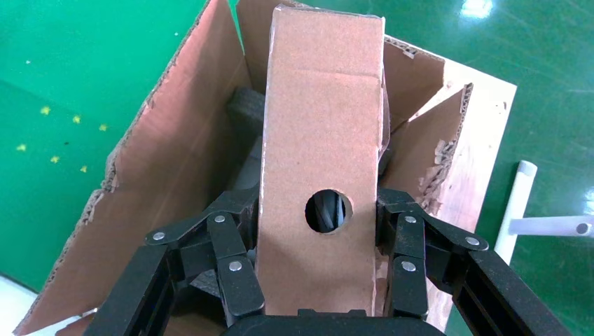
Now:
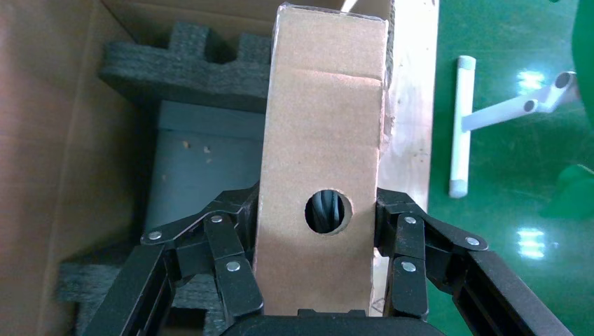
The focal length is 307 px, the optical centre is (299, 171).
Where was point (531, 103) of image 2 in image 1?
[584, 226]
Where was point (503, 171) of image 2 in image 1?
[546, 287]
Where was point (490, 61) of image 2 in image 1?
[553, 174]
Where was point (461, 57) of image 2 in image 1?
[523, 162]
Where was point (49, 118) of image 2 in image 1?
[189, 131]
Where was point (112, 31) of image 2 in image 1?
[243, 78]
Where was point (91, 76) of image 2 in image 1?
[220, 107]
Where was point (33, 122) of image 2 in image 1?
[181, 131]
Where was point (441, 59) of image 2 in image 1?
[502, 159]
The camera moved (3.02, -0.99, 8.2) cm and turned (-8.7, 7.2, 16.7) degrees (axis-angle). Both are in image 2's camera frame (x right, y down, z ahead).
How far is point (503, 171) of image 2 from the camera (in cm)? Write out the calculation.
Match in image 1: (546, 287)
Lens distortion: small
Without the rotation = (546, 287) rotated by (8.7, -7.2, -16.7) degrees = (496, 168)
Parallax in x = 496 - 503 = -7 px, too small to triangulate
Depth ~ 126.2 cm
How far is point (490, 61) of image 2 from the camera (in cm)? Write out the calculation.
Match in image 1: (553, 174)
Lens distortion: small
Without the rotation = (553, 174) rotated by (8.7, -7.2, -16.7) degrees = (484, 66)
Parallax in x = 484 - 490 = -6 px, too small to triangulate
Depth ~ 122.5 cm
